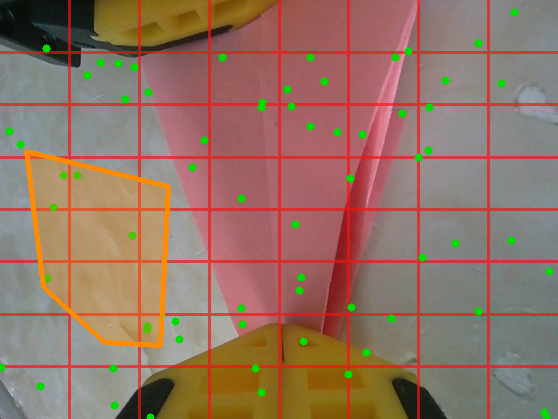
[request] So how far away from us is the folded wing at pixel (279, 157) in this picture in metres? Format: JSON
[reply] {"estimate_m": 0.10}
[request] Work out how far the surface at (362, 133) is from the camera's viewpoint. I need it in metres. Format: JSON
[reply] {"estimate_m": 0.08}
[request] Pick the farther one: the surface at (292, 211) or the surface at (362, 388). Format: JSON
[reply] {"estimate": "surface at (292, 211)"}
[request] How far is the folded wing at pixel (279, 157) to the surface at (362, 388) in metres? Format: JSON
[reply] {"estimate_m": 0.06}
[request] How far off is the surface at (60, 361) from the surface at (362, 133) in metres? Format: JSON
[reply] {"estimate_m": 0.17}
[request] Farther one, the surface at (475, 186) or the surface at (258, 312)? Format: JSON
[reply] {"estimate": "surface at (258, 312)"}
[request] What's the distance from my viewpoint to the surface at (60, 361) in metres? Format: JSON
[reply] {"estimate_m": 0.16}
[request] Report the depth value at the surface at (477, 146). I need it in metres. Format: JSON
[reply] {"estimate_m": 0.07}
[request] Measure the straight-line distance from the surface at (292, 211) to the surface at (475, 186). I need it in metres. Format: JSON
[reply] {"estimate_m": 0.04}
